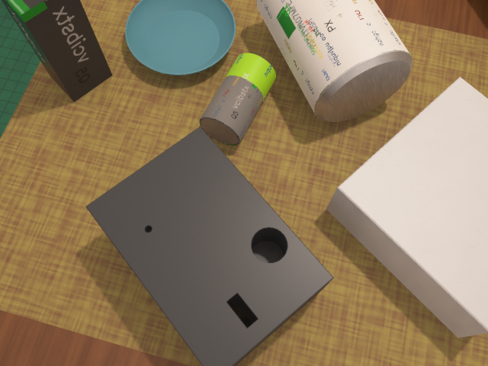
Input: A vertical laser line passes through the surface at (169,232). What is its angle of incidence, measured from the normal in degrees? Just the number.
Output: 0
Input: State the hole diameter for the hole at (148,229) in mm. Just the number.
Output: 4
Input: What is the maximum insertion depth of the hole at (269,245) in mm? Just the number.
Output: 30
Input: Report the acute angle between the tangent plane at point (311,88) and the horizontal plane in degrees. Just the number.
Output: 80
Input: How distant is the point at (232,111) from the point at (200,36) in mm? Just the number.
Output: 96
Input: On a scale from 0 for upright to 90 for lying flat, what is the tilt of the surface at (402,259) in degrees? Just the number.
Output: 0
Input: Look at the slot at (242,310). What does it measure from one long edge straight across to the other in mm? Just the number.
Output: 8
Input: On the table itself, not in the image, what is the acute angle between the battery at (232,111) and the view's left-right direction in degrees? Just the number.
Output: 63
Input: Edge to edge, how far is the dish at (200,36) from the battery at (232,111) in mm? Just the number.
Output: 11
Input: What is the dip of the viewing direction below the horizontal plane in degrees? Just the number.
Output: 68
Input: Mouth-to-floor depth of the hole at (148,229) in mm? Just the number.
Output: 7
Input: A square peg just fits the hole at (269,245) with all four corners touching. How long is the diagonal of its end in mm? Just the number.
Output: 21
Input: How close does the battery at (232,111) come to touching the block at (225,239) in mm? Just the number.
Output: 19
